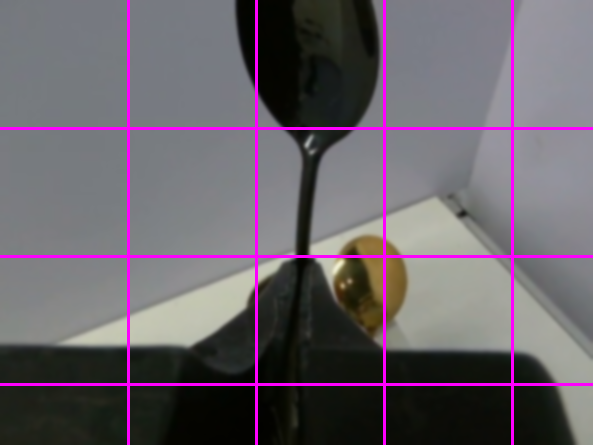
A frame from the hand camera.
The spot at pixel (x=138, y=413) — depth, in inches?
1.3
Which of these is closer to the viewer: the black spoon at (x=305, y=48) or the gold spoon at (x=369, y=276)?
black spoon
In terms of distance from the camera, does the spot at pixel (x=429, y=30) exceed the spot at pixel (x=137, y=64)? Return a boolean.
True
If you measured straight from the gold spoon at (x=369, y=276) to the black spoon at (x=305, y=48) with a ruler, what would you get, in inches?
4.7
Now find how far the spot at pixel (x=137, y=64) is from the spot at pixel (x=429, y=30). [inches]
8.3
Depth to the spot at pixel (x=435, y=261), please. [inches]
16.3
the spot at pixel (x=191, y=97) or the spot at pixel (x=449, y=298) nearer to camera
spot at pixel (x=191, y=97)
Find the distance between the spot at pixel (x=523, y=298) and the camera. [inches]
14.9
